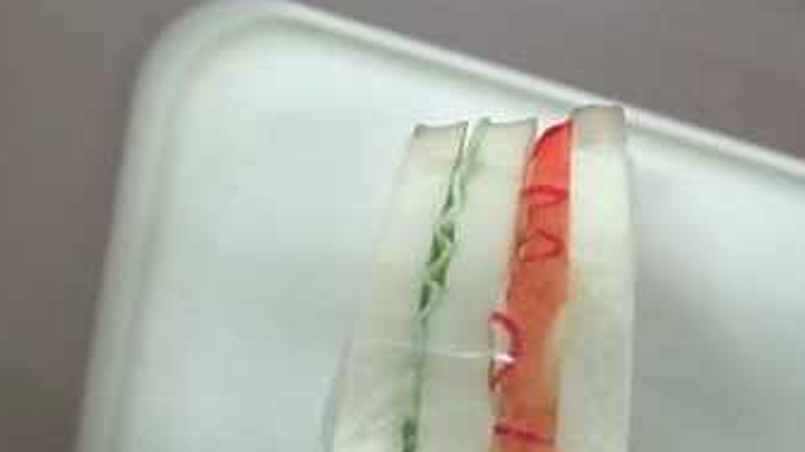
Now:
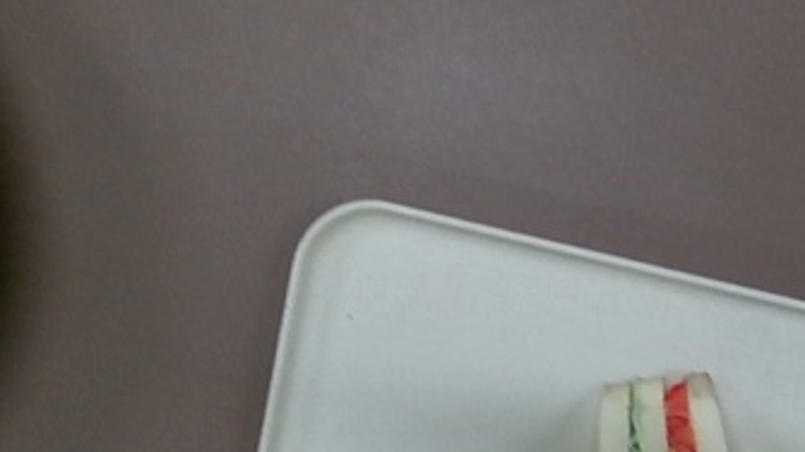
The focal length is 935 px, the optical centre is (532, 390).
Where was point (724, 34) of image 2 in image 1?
out of view
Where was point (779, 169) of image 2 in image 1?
out of view
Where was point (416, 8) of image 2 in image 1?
out of view
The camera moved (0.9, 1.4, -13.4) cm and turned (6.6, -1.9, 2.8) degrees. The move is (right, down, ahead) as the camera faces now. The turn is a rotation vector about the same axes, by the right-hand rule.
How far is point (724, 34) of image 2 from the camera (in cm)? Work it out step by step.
Match in image 1: out of view, so can't triangulate
Depth ≈ 37.8 cm
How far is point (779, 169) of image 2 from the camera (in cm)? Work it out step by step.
Match in image 1: out of view, so can't triangulate
Depth ≈ 38.5 cm
